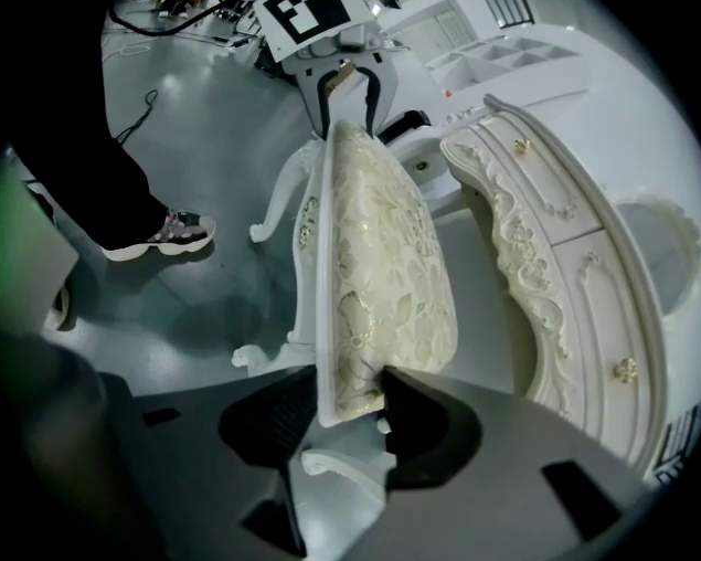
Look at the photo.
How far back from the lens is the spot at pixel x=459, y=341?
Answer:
The camera is 57.9 centimeters from the spot at pixel x=459, y=341.
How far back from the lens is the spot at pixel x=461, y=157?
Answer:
The camera is 28.3 centimeters from the spot at pixel x=461, y=157.
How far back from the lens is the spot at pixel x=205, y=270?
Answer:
The camera is 35.1 centimeters from the spot at pixel x=205, y=270.
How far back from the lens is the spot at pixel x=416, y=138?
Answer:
The camera is 40.6 centimeters from the spot at pixel x=416, y=138.
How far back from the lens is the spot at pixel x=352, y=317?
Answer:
The camera is 9.7 centimeters from the spot at pixel x=352, y=317.
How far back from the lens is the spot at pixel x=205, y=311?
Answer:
The camera is 32.9 centimeters from the spot at pixel x=205, y=311.
